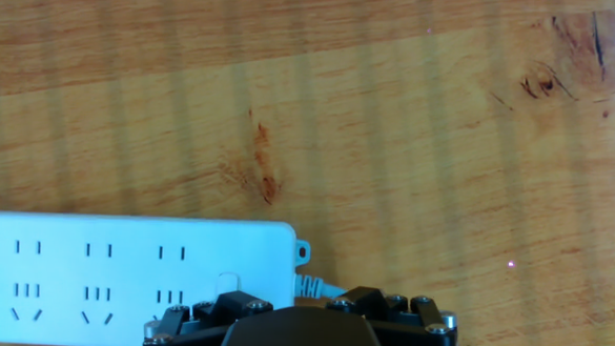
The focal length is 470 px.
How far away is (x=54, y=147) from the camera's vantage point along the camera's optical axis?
11.98 inches

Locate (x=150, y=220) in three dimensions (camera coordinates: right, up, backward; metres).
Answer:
(-0.091, -0.028, -0.277)

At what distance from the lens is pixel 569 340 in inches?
11.56

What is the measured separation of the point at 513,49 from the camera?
297 mm

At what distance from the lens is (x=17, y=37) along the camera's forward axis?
0.306m

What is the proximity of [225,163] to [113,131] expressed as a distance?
0.075 m

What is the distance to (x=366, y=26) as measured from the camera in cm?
29.9

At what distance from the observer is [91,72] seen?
0.304m

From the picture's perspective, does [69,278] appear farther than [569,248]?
No

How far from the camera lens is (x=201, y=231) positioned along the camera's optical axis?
27.3 cm

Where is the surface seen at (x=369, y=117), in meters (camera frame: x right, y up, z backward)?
(0.039, 0.035, -0.299)

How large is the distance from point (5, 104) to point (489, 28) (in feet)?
1.020

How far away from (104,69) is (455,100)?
223 mm

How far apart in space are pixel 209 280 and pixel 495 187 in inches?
7.17

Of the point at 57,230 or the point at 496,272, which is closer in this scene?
the point at 57,230

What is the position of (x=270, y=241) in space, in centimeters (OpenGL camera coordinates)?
(-2.1, -3.9, -27.4)

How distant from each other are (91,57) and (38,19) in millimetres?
43

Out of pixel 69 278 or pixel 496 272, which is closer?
pixel 69 278

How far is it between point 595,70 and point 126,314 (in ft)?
1.040

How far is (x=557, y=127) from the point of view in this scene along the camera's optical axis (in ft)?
0.969

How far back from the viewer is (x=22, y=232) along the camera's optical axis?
0.275m
